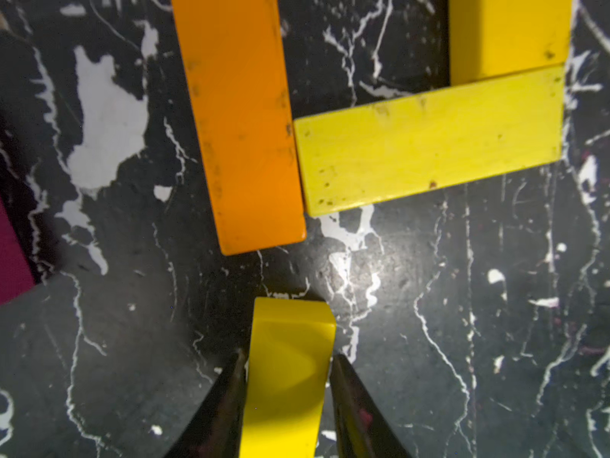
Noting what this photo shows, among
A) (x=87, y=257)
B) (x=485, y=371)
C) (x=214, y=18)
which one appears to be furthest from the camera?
(x=485, y=371)

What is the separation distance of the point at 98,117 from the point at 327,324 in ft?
0.319

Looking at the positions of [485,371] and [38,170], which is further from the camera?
[485,371]

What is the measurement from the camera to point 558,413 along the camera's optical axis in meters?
0.139

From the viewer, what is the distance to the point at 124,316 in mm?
94

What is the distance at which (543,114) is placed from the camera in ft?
0.285

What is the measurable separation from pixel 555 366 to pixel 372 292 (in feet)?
0.338

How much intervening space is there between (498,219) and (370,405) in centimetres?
8.7

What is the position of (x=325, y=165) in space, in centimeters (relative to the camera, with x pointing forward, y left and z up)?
(7.9, -0.6, 1.8)

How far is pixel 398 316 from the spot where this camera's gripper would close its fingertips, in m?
0.050

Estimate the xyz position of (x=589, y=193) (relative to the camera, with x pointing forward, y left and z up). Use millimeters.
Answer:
(113, -118, 14)

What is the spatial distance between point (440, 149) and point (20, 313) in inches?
6.18

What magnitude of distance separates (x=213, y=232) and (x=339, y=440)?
7.8 centimetres

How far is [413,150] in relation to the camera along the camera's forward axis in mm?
82

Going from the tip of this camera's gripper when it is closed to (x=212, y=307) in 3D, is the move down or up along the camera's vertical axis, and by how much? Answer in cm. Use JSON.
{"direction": "up", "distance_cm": 2.0}

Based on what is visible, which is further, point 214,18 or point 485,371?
point 485,371

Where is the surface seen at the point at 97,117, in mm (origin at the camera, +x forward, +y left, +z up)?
(79, 68, 34)

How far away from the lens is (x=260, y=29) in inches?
2.72

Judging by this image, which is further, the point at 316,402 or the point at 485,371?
the point at 485,371

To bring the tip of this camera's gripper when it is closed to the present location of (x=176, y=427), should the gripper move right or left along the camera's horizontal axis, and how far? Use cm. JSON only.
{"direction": "left", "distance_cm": 5.0}

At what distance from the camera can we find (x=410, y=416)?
0.125 m

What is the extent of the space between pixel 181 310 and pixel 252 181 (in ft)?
0.188

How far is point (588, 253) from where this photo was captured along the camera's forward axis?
120 millimetres

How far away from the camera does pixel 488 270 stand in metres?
0.114

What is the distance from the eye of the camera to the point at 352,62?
0.087 m

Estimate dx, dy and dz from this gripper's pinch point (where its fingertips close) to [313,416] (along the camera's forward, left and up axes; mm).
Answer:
(-6, -8, -12)

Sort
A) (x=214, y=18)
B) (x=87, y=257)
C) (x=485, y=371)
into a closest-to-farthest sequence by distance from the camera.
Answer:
(x=214, y=18)
(x=87, y=257)
(x=485, y=371)
